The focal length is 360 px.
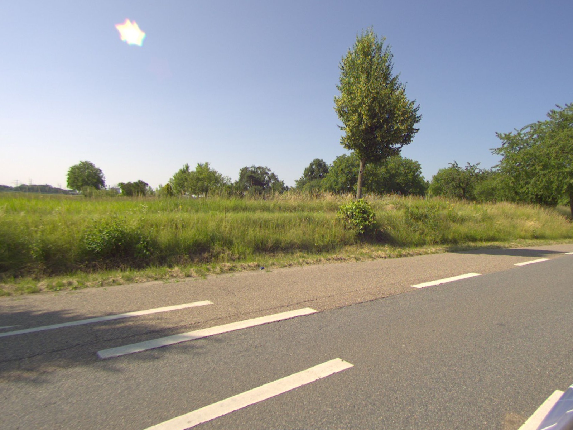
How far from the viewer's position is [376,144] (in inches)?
571

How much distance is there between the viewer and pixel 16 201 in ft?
43.5

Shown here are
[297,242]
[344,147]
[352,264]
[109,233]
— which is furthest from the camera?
[344,147]

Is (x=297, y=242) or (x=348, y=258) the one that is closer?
(x=348, y=258)

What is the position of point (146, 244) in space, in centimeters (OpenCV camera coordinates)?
(-388, 79, 1001)

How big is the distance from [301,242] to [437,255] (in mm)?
5082

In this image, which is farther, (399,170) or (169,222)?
(399,170)

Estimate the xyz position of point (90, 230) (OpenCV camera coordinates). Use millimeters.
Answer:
(-5183, 388, 9560)

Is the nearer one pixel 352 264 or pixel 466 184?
pixel 352 264

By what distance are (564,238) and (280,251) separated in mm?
21504

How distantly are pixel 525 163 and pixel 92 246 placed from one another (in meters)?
34.5

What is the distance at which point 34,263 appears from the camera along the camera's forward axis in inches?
331

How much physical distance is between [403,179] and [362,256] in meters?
68.3

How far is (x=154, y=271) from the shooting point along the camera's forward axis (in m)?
8.54

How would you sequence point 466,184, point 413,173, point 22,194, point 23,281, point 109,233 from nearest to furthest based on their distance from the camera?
1. point 23,281
2. point 109,233
3. point 22,194
4. point 466,184
5. point 413,173

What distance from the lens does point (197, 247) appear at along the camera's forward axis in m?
10.8

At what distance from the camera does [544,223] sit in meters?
22.8

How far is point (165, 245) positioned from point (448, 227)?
14862 millimetres

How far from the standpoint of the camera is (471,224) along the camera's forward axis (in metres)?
20.2

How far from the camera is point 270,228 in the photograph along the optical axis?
1270cm

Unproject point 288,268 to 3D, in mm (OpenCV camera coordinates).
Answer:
(56, 1427, 9966)

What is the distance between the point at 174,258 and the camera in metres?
10.0

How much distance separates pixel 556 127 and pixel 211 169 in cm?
3951
